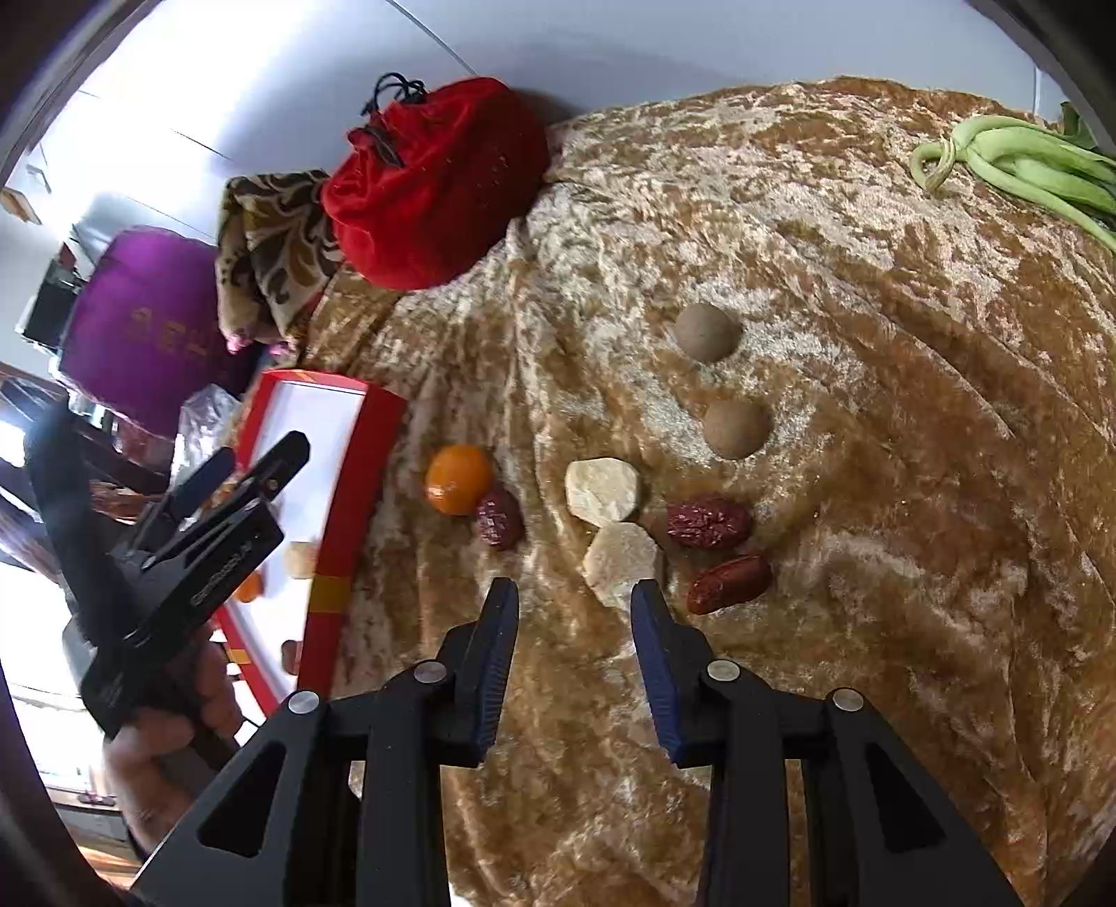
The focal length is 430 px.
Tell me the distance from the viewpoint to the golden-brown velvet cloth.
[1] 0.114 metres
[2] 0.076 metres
1
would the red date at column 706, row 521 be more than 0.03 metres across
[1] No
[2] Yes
1
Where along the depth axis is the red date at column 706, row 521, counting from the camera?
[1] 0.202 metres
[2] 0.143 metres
2
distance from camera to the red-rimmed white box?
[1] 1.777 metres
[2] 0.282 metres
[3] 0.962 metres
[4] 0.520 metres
2
